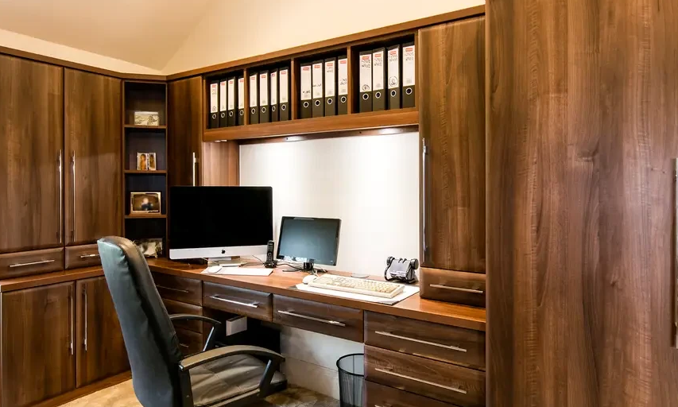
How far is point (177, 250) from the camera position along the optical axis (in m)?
2.81

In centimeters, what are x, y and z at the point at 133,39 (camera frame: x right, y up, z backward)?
(-153, 121, -337)

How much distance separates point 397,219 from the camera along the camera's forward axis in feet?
8.57

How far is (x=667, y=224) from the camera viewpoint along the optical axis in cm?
145

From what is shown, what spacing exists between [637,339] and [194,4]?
3350 millimetres

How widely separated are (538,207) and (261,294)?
1.44 metres

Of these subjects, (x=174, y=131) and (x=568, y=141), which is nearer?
(x=568, y=141)

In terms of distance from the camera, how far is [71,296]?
8.90ft

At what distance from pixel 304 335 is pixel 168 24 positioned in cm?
248

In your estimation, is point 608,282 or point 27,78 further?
point 27,78

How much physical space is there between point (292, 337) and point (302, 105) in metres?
1.52

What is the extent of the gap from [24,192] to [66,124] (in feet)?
1.63

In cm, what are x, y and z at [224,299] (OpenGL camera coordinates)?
(-67, -56, -258)

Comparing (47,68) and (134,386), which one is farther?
(47,68)

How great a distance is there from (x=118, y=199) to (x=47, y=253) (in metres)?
0.56

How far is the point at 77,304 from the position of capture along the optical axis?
2737mm

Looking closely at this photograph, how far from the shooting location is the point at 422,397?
6.35 feet

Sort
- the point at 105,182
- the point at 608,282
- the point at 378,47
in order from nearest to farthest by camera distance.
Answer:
1. the point at 608,282
2. the point at 378,47
3. the point at 105,182

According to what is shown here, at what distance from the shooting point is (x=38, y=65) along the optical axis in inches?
105

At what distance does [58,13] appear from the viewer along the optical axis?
2.88 m

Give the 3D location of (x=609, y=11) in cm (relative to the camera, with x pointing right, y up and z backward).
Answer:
(85, 60, -153)

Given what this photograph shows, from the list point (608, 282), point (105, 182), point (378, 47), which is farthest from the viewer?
point (105, 182)

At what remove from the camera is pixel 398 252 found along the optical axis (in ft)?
8.56
